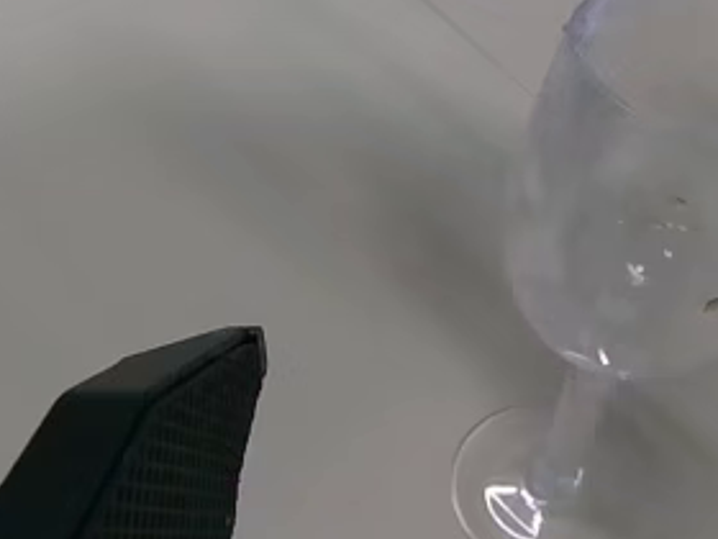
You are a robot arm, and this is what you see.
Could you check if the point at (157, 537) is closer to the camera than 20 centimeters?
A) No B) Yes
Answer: B
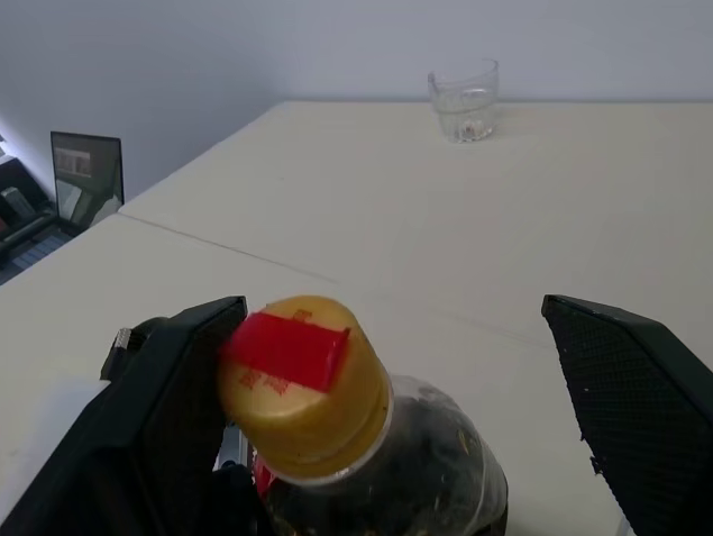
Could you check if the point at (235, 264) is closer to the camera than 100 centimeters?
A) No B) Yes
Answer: B
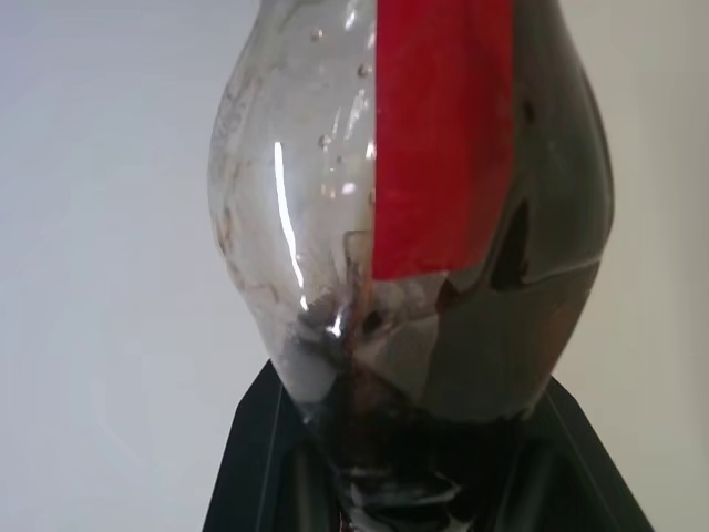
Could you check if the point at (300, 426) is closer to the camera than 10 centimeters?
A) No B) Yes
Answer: B
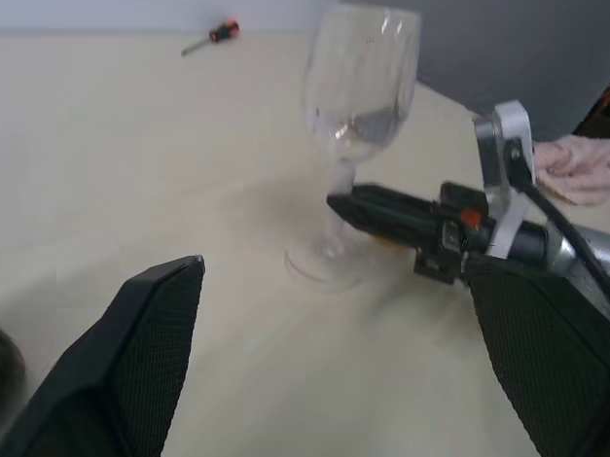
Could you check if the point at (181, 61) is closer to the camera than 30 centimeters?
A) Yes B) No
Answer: B
